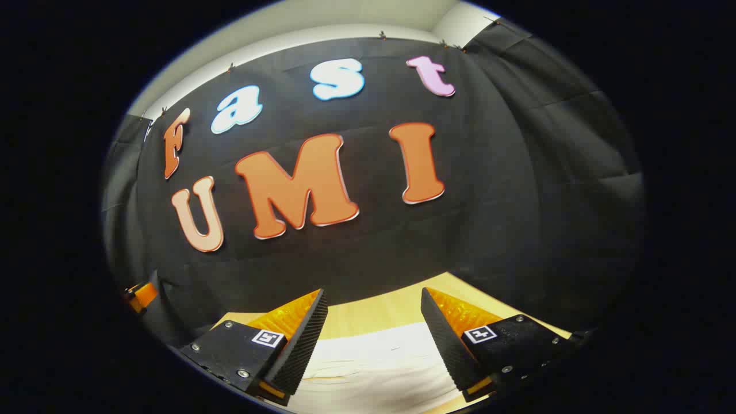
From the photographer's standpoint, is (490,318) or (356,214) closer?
(490,318)

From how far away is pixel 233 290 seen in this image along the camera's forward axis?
543 millimetres

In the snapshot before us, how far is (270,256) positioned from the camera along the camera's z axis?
561 mm

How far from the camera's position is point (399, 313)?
539 mm

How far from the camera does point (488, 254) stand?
0.70 metres

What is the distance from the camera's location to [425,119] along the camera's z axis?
0.58 m

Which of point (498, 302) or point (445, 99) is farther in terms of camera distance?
point (445, 99)

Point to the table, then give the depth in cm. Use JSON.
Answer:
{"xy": [379, 313], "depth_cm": 56.4}

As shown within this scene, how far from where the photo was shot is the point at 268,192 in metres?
0.51

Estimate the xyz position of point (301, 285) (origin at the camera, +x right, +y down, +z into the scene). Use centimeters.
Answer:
(-25.6, 31.7, 61.3)

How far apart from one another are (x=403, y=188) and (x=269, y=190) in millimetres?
443

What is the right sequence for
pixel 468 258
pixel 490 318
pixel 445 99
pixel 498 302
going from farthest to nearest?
pixel 468 258
pixel 445 99
pixel 498 302
pixel 490 318

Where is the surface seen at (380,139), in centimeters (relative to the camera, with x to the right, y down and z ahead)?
(3.8, -27.0, 56.4)

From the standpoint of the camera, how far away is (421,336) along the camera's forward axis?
15.20 inches

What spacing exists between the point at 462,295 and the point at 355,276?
1.356 feet

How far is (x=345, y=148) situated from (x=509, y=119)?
2.241ft

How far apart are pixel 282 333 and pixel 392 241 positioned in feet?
2.00

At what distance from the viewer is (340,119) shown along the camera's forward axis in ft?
1.69
